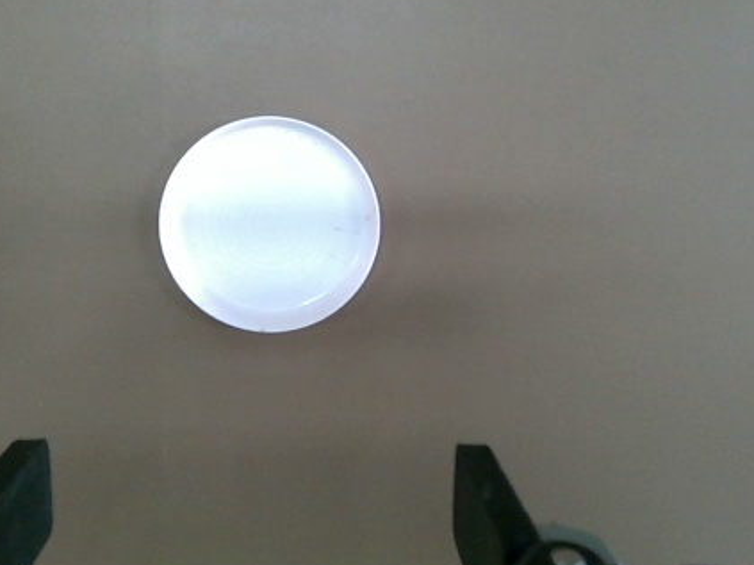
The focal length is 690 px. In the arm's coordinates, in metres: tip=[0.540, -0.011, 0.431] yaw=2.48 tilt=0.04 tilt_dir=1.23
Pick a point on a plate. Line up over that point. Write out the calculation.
Plate: at (268, 211)
Going straight down, the gripper lands at: (282, 202)
Offset right in the image ≈ -0.012 m
Offset up in the image ≈ -0.008 m
Image right, in the arm's axes = (cos(yaw), sin(yaw)) = (cos(2.48), sin(2.48)) = (-0.789, 0.614)
Image up, in the arm's axes = (-sin(yaw), cos(yaw)) = (-0.614, -0.789)
Move = offset right × image right + offset up × image up = -0.012 × (-0.789, 0.614) + (-0.008) × (-0.614, -0.789) = (0.014, -0.001) m
Target = tip + move = (0.540, -0.011) + (0.014, -0.001) = (0.554, -0.012) m
Length of the move = √(0.014² + (-0.001)²) = 0.014 m
Already lined up (within 0.02 m)? 0.014 < 0.02, so yes
